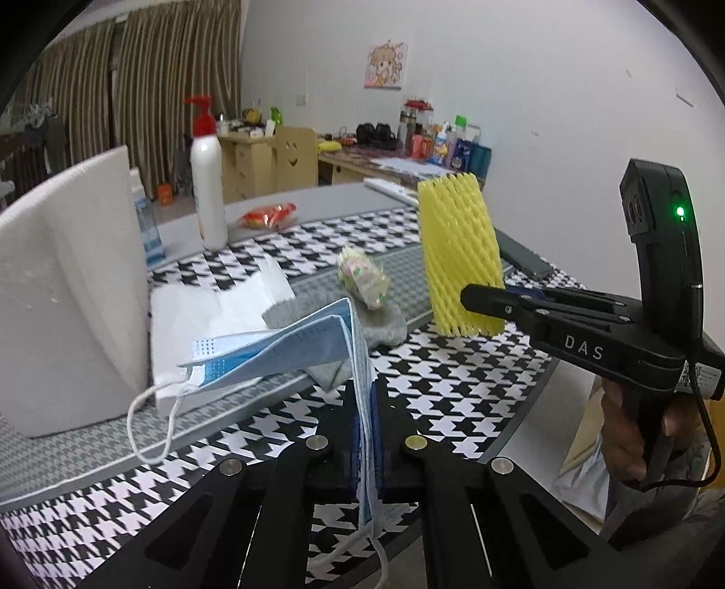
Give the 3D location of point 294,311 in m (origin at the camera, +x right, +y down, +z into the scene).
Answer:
(-0.052, -0.003, 0.203)

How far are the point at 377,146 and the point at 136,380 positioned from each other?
1.392 m

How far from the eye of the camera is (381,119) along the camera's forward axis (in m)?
1.313

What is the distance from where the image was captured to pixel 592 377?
0.749 feet

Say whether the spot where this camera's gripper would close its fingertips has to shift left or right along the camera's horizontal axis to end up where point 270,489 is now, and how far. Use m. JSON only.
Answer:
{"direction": "left", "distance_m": 0.024}

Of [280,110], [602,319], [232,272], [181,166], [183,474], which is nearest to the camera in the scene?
[602,319]

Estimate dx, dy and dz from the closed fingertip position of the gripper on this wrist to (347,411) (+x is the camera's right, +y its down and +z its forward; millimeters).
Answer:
(-6, 0, -34)

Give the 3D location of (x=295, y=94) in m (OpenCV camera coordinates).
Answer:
(-0.580, -1.855, 1.741)

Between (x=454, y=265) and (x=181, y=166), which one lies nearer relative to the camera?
(x=454, y=265)

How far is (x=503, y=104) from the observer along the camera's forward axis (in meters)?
0.820

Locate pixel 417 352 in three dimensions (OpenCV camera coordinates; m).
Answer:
(0.044, 0.031, 0.232)

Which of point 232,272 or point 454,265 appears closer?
point 454,265

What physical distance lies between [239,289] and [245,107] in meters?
3.576

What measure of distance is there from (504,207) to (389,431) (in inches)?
49.16

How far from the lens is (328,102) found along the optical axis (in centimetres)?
153.4

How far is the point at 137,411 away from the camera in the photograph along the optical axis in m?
0.147

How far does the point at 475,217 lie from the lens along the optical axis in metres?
0.162

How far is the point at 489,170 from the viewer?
102.5cm

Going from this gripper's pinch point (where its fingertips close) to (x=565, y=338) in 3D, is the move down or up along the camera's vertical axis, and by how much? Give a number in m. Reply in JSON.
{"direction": "up", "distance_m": 0.025}

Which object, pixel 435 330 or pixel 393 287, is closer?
pixel 435 330

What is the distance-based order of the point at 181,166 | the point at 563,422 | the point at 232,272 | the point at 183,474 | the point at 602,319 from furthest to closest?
the point at 181,166 → the point at 232,272 → the point at 563,422 → the point at 183,474 → the point at 602,319

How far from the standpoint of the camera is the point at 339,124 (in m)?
1.558

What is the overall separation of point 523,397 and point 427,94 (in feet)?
4.747

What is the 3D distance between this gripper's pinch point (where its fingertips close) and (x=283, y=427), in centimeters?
7.4

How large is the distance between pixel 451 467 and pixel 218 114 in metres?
3.963

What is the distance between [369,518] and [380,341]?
0.150 metres

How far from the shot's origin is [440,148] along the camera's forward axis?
1.040 m
